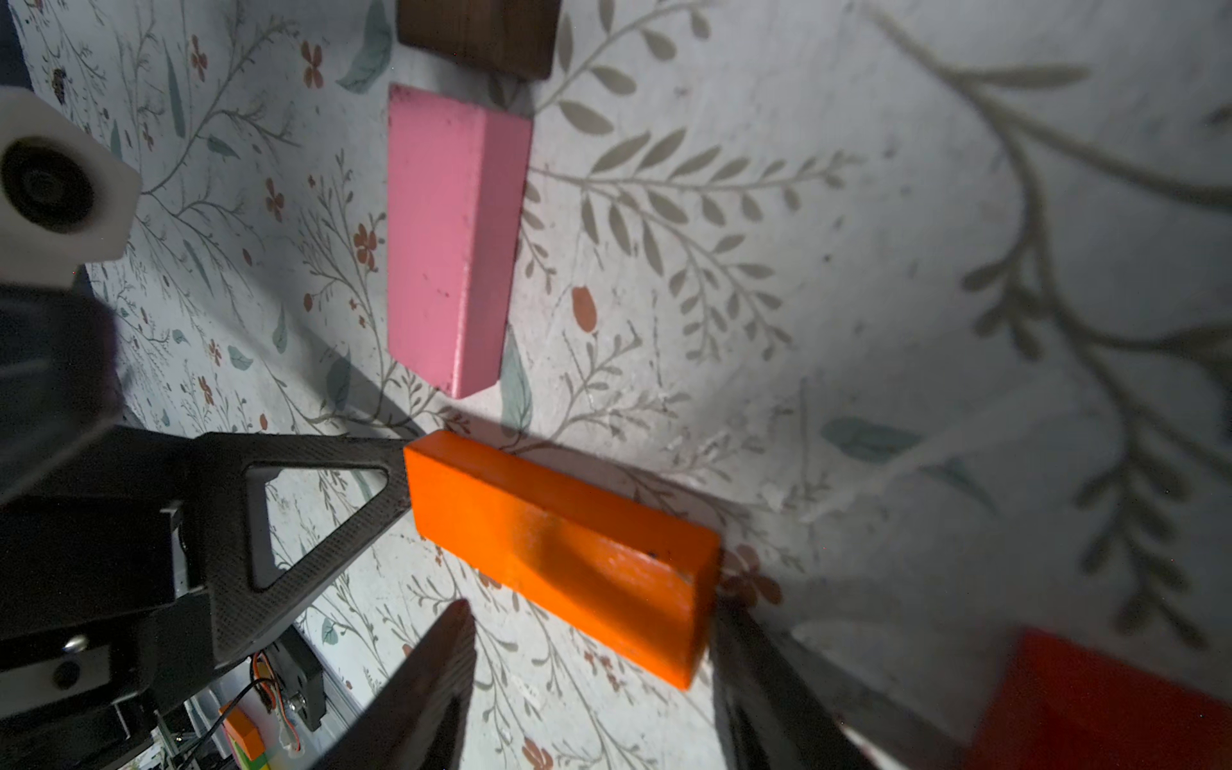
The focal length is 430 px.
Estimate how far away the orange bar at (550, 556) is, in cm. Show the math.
Physical span ≈ 2.9 cm
Endpoints: (533, 601), (581, 481)
Span in the image = √((581 − 533)² + (601 − 481)²) = 129 px
Distance from the camera = focal length × physical span / span in the image = 430 × 2.9 / 129 = 9.7 cm
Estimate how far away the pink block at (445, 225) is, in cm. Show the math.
Physical span ≈ 5.9 cm
Endpoints: (427, 381), (461, 102)
Span in the image = √((461 − 427)² + (381 − 102)²) = 281 px
Distance from the camera = focal length × physical span / span in the image = 430 × 5.9 / 281 = 9.0 cm
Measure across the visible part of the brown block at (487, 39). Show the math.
Physical span ≈ 3.1 cm
Endpoints: (398, 39), (554, 39)
Span in the image = 554 − 398 = 156 px
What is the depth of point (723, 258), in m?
0.076
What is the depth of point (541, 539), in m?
0.098
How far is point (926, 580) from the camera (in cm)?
7.1
